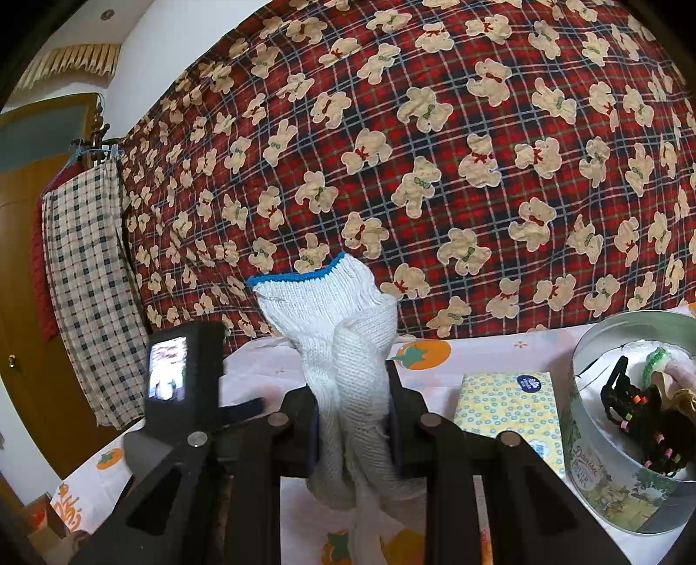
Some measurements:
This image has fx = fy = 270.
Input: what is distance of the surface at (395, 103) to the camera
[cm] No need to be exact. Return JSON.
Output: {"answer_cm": 29}
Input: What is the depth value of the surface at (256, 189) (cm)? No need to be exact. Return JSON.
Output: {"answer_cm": 43}
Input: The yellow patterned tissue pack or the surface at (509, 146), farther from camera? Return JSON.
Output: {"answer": "surface at (509, 146)"}
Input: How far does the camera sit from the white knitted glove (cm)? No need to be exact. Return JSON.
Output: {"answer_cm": 9}
